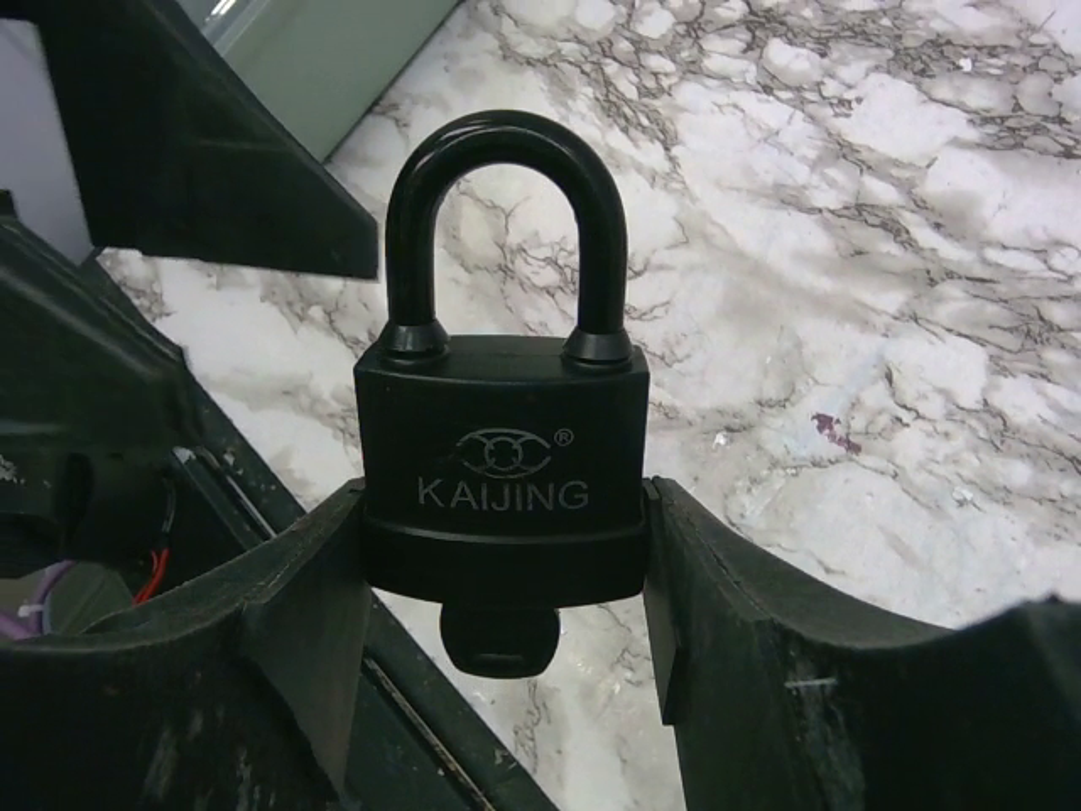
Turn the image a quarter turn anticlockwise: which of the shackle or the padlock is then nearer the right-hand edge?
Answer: the padlock
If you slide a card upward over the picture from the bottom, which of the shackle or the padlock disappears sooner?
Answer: the padlock
